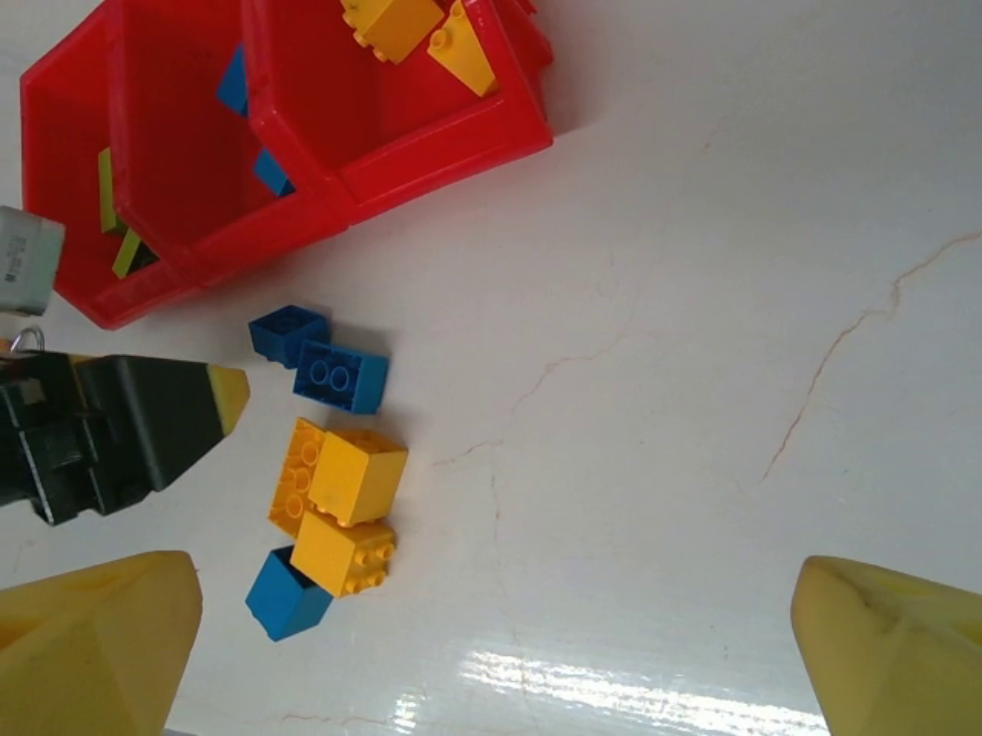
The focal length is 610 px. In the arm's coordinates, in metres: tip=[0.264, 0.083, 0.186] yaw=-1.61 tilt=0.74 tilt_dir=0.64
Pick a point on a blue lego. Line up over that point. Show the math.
Blue lego: at (284, 601)
Spot straight below the gripper: (709, 486)
Offset right in the picture ≈ -0.213 m
Offset up in the picture ≈ -0.071 m
Picture right, in the arm's axes = (cos(yaw), sin(yaw)) = (cos(-1.61), sin(-1.61)) = (-0.039, -0.999)
Picture up, in the arm's axes = (-sin(yaw), cos(yaw)) = (0.999, -0.039)
Move = offset right × picture right + offset up × picture up = -0.213 × (-0.039, -0.999) + (-0.071) × (0.999, -0.039) = (-0.063, 0.216) m
Target = tip + move = (0.264, 0.083) + (-0.063, 0.216) = (0.201, 0.299) m
Distance to move = √((-0.063)² + 0.216²) = 0.225 m
Lined up to begin with (within 0.02 m)? 0.225 ≥ 0.02, so no
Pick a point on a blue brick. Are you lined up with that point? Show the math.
Blue brick: at (278, 333)
Spot straight below the gripper: (709, 486)
Offset right in the picture ≈ -0.226 m
Offset up in the picture ≈ 0.074 m
Picture right, in the arm's axes = (cos(yaw), sin(yaw)) = (cos(-1.61), sin(-1.61)) = (-0.039, -0.999)
Picture up, in the arm's axes = (-sin(yaw), cos(yaw)) = (0.999, -0.039)
Move = offset right × picture right + offset up × picture up = -0.226 × (-0.039, -0.999) + 0.074 × (0.999, -0.039) = (0.083, 0.223) m
Target = tip + move = (0.264, 0.083) + (0.083, 0.223) = (0.347, 0.306) m
Distance to move = √(0.083² + 0.223²) = 0.238 m
Lined up (within 0.02 m)? 0.238 ≥ 0.02, so no
